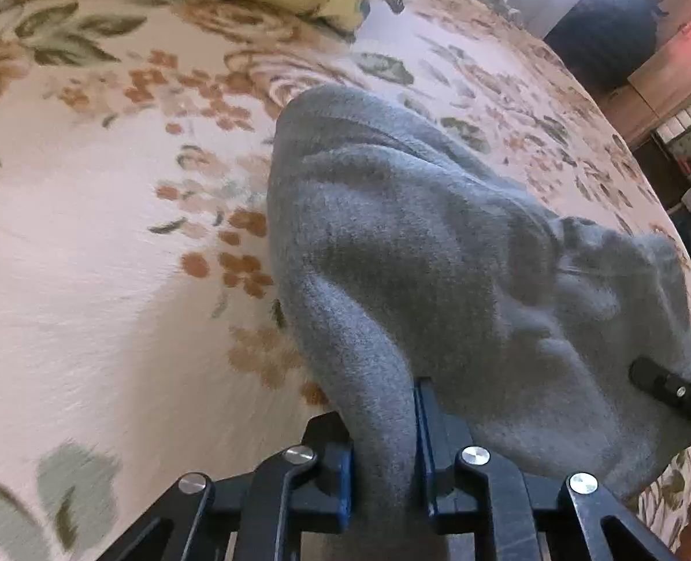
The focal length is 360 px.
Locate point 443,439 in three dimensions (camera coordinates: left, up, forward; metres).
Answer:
(-0.024, -0.040, 0.081)

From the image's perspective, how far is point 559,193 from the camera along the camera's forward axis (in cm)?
37.7

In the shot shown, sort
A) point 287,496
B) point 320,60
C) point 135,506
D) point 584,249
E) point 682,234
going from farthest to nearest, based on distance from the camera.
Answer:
point 682,234 → point 320,60 → point 584,249 → point 135,506 → point 287,496

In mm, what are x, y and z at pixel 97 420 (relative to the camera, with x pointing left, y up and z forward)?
(103, -54, 111)

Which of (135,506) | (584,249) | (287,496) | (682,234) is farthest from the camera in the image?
(682,234)

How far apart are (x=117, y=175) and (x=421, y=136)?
170 millimetres

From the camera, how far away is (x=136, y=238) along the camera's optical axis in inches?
6.20

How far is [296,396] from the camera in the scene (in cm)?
15.2

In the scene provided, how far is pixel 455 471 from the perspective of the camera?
0.071 meters

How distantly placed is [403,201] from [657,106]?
2353 mm

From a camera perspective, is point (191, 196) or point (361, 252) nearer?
point (361, 252)

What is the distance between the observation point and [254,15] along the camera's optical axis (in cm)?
30.0

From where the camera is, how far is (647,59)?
127.9 cm

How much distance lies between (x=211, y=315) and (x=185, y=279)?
2.3 cm

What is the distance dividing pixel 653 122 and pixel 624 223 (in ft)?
5.808

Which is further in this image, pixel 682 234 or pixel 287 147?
pixel 682 234

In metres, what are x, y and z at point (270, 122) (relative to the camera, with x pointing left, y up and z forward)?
(0.056, 0.113, 0.234)

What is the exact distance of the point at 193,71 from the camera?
230 millimetres

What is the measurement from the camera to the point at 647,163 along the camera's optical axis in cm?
141.6

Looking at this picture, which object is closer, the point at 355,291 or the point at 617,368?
the point at 355,291

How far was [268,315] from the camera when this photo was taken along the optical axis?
16.6 centimetres

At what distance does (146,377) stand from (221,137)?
6.13 inches

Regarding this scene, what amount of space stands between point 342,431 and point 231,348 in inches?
3.15
